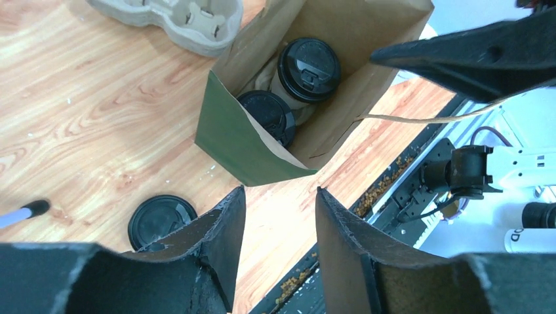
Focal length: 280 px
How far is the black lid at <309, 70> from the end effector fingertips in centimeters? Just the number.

26.2

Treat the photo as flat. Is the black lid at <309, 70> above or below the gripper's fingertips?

above

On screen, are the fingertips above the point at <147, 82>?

no

